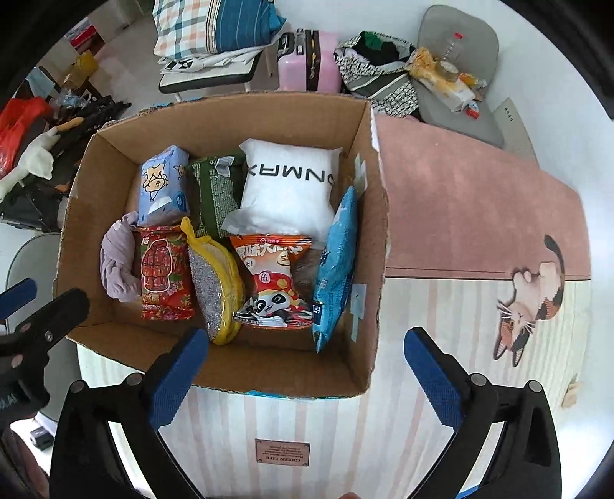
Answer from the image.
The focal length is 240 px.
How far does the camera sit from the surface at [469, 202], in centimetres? 28.3 cm
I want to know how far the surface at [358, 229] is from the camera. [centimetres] 22.1 cm
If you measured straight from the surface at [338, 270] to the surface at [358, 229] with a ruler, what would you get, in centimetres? 4.4 cm
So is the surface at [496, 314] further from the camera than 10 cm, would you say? yes
